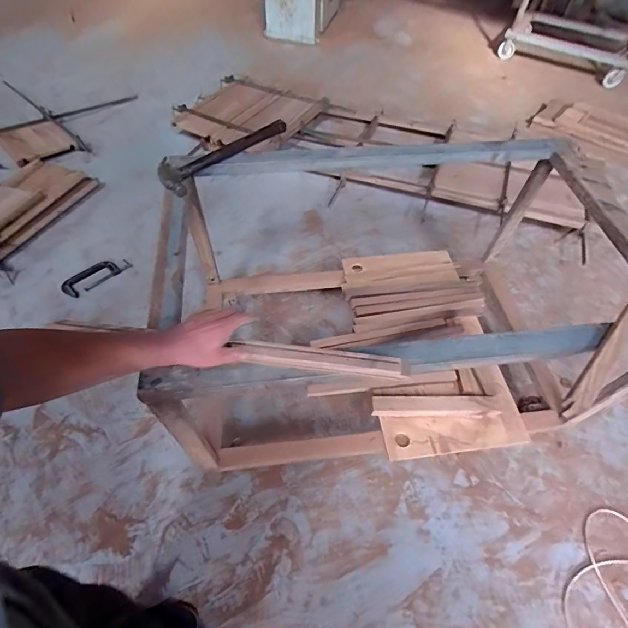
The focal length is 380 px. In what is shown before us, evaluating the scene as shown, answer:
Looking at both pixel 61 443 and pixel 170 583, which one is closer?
pixel 170 583

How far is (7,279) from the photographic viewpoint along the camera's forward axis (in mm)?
1541

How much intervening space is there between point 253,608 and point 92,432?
75.1 centimetres

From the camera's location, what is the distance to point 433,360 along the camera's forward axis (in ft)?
2.395

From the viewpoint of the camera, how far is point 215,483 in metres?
1.223

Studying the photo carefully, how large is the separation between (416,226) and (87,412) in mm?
1700

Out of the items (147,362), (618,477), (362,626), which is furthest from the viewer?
(618,477)

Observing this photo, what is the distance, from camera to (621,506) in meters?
1.236

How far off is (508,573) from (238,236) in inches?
63.52

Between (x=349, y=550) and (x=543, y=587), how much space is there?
0.565 metres

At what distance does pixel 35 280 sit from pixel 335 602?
164.2cm

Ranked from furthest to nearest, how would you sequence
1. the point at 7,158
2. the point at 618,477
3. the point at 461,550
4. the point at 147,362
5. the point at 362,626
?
the point at 7,158
the point at 618,477
the point at 461,550
the point at 362,626
the point at 147,362

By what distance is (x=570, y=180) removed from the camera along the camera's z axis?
1047 millimetres

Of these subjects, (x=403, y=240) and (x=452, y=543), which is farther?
(x=403, y=240)

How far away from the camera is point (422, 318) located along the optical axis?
135.8 cm

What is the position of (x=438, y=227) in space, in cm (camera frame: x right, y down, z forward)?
(65.0, -45.1, 198.5)

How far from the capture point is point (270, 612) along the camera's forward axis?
1.051 m

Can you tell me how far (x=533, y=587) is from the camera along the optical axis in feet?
3.615

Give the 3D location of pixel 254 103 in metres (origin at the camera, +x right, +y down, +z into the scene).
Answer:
(-0.353, -1.244, 2.251)

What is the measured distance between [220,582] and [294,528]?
247 millimetres

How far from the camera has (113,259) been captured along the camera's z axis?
5.677 ft

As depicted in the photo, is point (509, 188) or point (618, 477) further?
point (509, 188)

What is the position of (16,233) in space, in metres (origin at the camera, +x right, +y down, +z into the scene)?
(-1.194, -0.321, 1.526)
